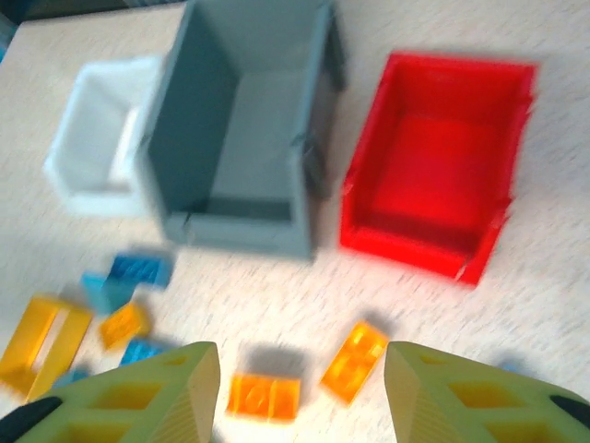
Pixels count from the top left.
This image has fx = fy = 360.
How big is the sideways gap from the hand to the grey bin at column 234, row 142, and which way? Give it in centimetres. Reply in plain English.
The arm's lateral step to align the jaws with the grey bin at column 234, row 142 is 7.7 cm left.

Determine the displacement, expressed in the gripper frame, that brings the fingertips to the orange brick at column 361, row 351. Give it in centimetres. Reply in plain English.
The fingertips will meet the orange brick at column 361, row 351 after a gripper-frame move of 5.3 cm right, 15.7 cm down and 15.8 cm forward.

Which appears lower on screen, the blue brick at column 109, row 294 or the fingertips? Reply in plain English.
The fingertips are lower in the image.

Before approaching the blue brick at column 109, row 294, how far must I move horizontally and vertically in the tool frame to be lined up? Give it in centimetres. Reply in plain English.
The in-plane displacement from the gripper axis to the blue brick at column 109, row 294 amounts to 19.8 cm left and 15.9 cm down.

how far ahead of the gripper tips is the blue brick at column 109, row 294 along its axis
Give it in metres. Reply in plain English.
Ignoring sideways offset, the blue brick at column 109, row 294 is ahead of the fingertips along the gripper's pointing direction by 0.235 m.

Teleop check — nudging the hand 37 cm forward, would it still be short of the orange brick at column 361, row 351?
no

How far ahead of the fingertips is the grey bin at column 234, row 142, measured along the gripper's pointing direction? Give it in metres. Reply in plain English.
Along where the gripper points, the separation between its tips and the grey bin at column 234, row 142 is 0.361 m.

